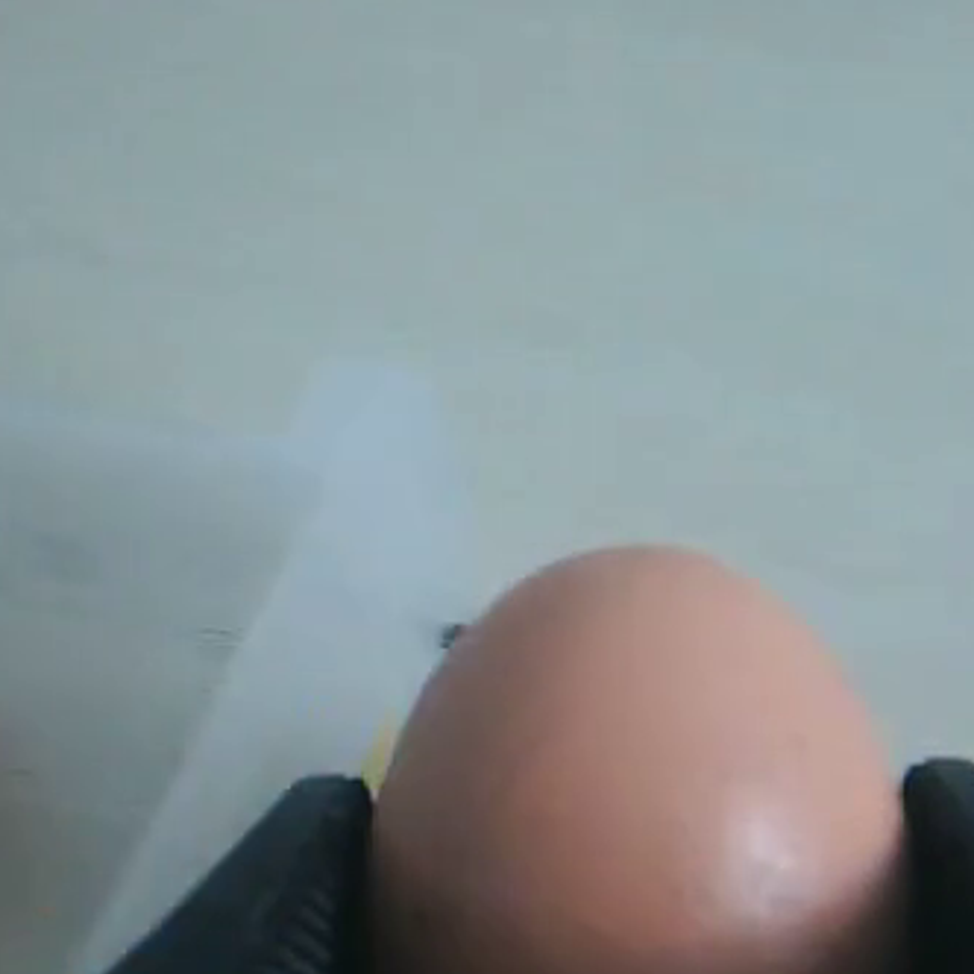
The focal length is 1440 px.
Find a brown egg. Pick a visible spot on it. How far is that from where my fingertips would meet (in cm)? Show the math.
Where the fingertips would meet: pixel (633, 881), depth ≈ 12.0 cm
Brown egg: pixel (641, 866), depth ≈ 9.4 cm
Ahead = object depth - fingertip depth = 9.4 - 12.0 = -2.6 cm
Right of the fingertips ≈ 0.0 cm
Down from the fingertips ≈ -0.8 cm
Straight-line distance = sqrt(ahead^2 + right^2 + down^2) = sqrt((-2.6)^2 + 0.0^2 + (-0.8)^2) = 2.7 cm
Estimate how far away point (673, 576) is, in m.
0.115
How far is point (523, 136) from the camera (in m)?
0.369
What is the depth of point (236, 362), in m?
0.329
